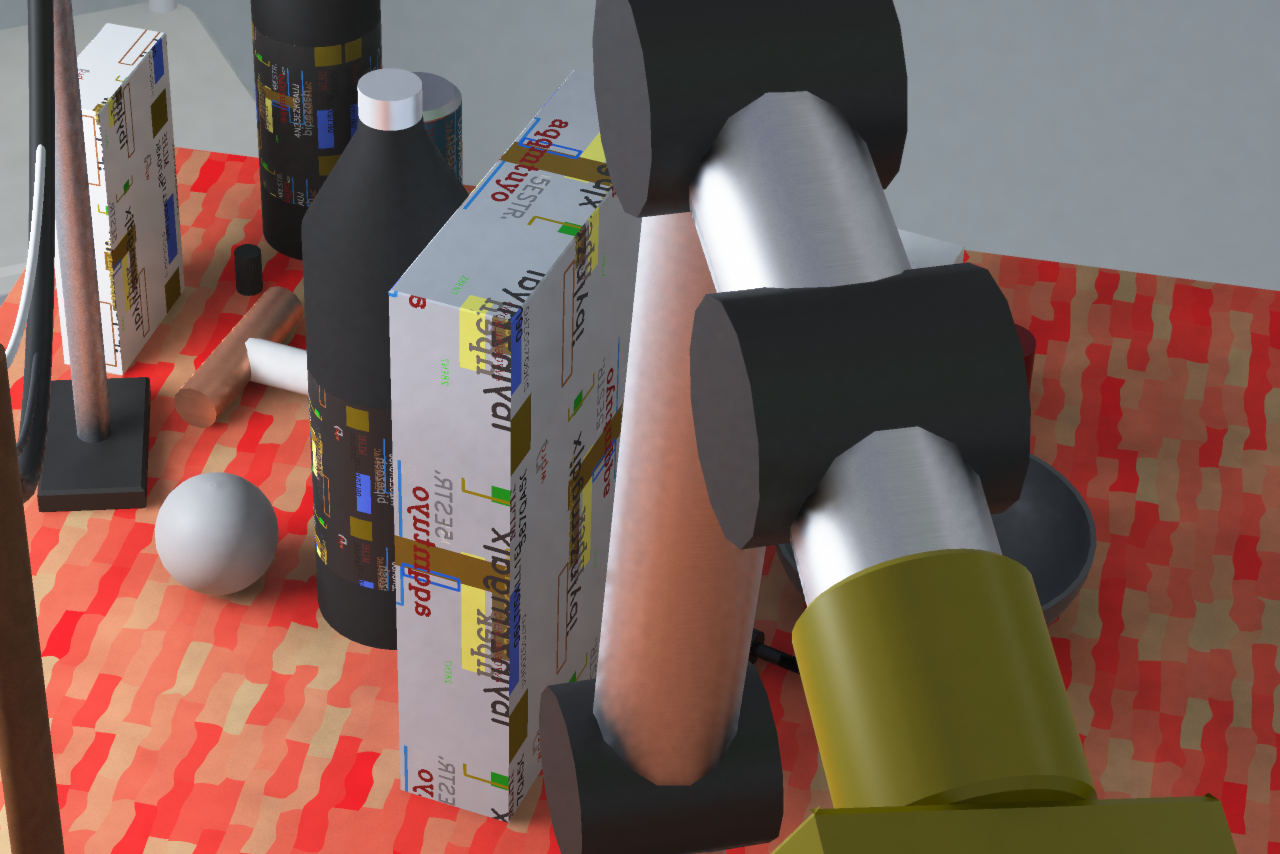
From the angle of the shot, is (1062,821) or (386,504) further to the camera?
(386,504)

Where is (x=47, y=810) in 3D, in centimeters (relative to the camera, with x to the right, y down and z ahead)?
(-24.7, 16.0, 126.0)

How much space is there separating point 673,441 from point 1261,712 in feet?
1.842

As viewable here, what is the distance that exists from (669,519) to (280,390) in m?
0.654

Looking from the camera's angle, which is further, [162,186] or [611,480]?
[162,186]

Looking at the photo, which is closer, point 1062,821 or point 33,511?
point 1062,821

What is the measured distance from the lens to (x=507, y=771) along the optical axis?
1443mm

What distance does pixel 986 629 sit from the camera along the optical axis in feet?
2.860

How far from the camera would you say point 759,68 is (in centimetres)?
96.8

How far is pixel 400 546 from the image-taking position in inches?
54.55

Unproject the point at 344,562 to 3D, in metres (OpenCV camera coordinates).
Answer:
(-0.150, 0.069, 1.538)

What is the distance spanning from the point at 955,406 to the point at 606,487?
57.7 cm

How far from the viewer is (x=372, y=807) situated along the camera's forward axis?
1.470m

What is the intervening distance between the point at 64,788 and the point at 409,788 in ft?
0.550

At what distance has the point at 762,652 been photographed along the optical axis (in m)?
1.552

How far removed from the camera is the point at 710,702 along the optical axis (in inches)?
47.52

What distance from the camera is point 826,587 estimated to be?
900mm
